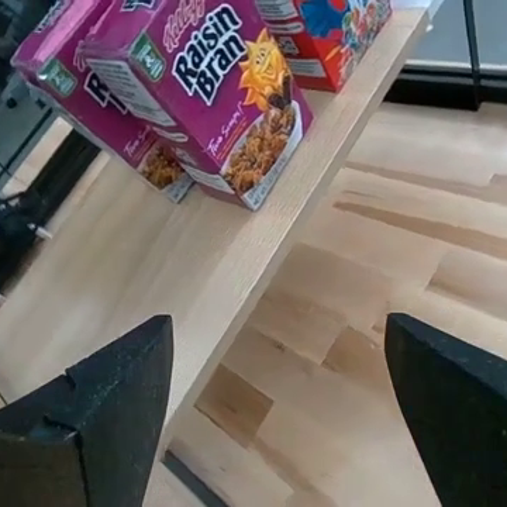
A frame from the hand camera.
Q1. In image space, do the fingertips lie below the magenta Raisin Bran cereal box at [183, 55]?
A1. yes

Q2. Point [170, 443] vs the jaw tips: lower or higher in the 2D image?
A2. lower

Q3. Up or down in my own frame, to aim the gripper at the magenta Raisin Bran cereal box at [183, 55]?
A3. up

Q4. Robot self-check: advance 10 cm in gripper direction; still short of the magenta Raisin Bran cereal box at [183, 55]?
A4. yes

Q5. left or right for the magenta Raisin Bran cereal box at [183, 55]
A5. left

